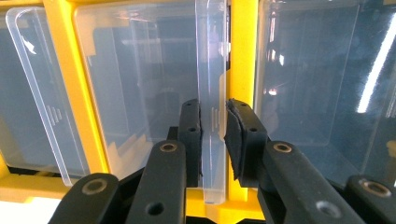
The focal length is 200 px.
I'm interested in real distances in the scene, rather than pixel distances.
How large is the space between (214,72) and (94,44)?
7.8 cm

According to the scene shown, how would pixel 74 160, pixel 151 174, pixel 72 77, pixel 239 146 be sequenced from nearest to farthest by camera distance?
pixel 151 174, pixel 239 146, pixel 72 77, pixel 74 160

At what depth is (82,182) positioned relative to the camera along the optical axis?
0.199 ft

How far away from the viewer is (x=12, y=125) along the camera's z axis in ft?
0.46

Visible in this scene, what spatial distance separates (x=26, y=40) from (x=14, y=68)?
35 mm

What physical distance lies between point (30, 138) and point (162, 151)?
0.420 feet

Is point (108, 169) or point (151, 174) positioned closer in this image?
point (151, 174)

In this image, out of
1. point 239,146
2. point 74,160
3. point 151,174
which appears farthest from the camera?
point 74,160

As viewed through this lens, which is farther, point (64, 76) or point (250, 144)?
point (64, 76)

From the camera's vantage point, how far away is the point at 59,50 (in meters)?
0.11

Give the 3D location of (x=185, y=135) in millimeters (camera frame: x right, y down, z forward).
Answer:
(-5, 9, 81)

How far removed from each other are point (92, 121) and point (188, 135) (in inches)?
2.99

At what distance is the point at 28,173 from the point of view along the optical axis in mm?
157

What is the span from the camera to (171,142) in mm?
79

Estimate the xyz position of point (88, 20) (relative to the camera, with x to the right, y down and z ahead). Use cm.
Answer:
(-6.0, -5.2, 11.2)

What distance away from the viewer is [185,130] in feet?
0.27

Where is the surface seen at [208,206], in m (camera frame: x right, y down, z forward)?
(0.007, 0.060, 0.129)

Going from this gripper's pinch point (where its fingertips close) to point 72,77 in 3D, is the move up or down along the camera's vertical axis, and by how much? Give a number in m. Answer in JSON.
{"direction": "up", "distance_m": 0.028}

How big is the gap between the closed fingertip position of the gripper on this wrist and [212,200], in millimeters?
49

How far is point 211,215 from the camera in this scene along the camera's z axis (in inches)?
5.12

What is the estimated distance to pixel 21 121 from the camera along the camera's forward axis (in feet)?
0.46

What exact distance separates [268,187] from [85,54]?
0.12 meters

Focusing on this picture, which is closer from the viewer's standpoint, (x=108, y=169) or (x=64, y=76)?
(x=64, y=76)

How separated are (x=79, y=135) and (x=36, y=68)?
0.04 metres

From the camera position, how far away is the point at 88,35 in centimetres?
11.5

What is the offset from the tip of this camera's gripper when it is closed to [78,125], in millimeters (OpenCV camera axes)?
(-82, 0, 13)

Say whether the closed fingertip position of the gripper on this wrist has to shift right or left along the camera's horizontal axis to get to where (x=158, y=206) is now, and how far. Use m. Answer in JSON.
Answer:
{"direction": "left", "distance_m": 0.019}
